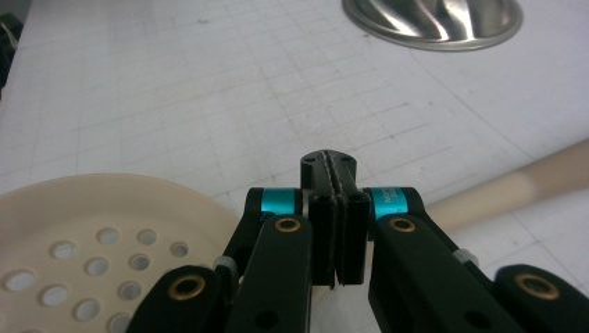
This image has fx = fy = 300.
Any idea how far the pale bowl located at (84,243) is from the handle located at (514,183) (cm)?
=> Approximately 20.3 cm
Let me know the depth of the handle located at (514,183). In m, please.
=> Approximately 0.145 m
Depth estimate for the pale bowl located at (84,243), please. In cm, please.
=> Approximately 13.5 cm
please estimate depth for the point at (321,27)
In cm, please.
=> Approximately 24.5 cm
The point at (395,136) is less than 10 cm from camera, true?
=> No
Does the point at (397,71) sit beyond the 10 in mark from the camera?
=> No
